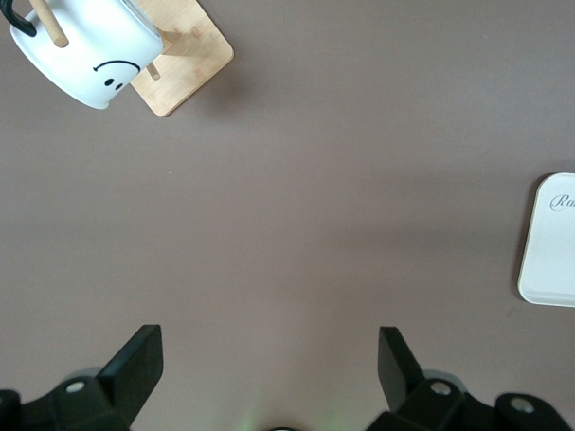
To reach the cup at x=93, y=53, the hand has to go left.
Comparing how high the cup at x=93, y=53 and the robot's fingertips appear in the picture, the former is higher.
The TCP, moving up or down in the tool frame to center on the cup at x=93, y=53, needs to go 7.0 in up.
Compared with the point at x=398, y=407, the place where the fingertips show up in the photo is higher.
